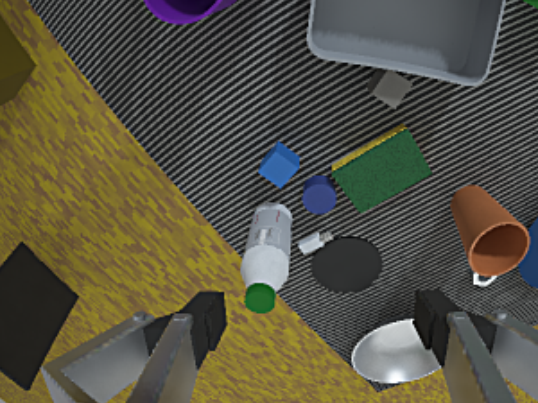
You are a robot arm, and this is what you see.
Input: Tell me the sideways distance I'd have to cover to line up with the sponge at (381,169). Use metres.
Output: 0.069 right
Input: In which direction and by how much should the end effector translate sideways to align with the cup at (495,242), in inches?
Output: 8.6 right
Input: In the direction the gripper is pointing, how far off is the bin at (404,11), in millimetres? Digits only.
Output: 236
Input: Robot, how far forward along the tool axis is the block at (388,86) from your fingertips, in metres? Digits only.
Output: 0.229
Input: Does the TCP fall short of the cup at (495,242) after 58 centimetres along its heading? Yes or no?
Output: no
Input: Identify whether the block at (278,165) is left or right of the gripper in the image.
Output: left
